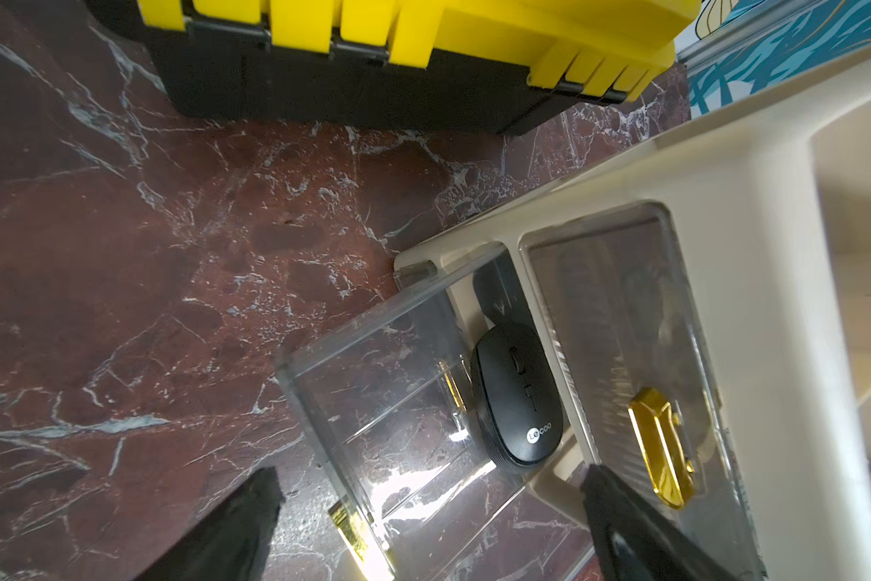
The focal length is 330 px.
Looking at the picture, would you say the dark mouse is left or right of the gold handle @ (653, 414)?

Left

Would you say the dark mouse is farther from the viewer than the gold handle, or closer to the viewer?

Farther

